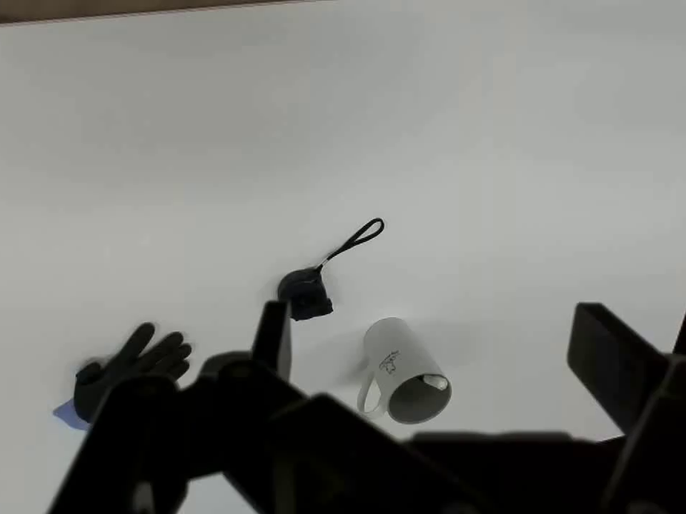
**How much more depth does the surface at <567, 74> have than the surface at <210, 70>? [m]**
0.105 meters.

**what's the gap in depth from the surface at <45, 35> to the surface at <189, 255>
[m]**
0.141 meters.

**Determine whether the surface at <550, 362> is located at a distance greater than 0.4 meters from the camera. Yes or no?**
Yes.

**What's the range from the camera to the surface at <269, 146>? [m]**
0.571 meters.

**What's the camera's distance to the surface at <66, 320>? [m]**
0.607 meters.

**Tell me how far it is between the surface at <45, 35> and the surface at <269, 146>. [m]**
0.227 meters.

